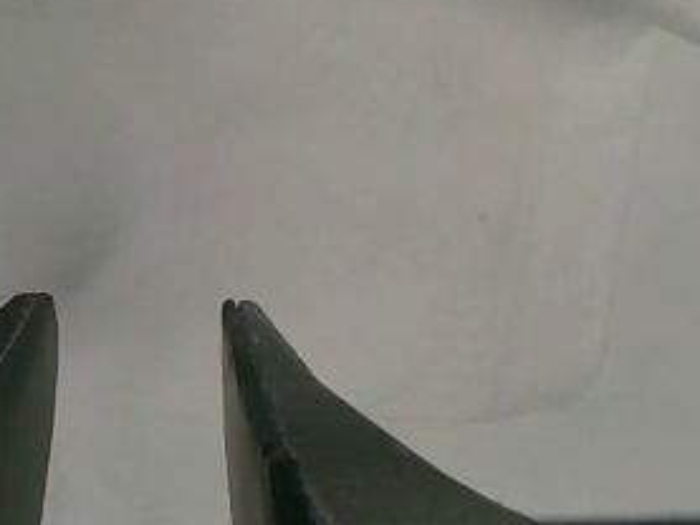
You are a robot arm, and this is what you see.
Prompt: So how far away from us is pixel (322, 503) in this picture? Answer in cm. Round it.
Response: 8 centimeters

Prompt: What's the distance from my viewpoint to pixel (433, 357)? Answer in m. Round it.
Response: 0.23 meters

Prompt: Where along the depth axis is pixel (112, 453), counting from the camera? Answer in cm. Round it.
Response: 21 centimeters

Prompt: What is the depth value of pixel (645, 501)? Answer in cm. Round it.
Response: 26 centimeters

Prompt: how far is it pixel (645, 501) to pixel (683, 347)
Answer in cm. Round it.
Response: 4 centimeters

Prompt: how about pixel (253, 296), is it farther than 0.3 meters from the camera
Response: no

